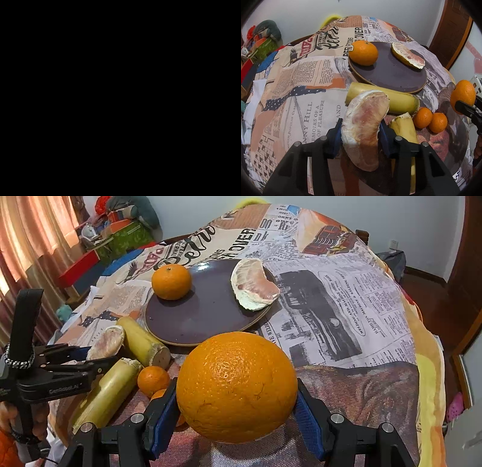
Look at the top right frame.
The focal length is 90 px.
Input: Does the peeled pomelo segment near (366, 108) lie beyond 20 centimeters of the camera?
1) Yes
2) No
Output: 2) No
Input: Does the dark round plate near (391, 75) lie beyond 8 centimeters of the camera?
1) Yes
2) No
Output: 1) Yes
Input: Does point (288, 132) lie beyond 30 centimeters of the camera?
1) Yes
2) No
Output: 2) No
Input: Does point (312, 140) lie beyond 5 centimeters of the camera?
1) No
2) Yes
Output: 2) Yes
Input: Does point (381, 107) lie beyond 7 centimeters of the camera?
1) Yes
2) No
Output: 1) Yes
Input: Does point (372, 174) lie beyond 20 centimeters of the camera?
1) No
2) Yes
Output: 1) No
